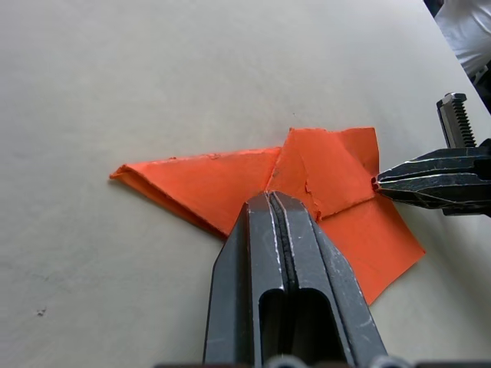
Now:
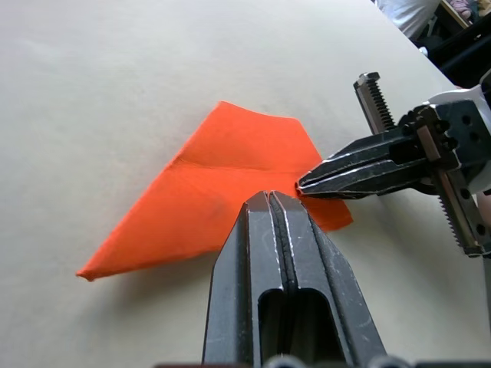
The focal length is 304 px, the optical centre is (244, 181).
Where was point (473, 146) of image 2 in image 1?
out of view
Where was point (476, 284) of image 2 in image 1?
out of view
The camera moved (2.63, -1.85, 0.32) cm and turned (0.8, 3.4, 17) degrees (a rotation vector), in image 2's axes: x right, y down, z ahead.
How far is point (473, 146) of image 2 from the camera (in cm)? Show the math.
Same point in image 1: out of view, so can't triangulate
Estimated depth ~ 16.7 cm
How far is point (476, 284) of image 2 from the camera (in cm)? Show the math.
Same point in image 1: out of view, so can't triangulate
Estimated depth ~ 23.2 cm
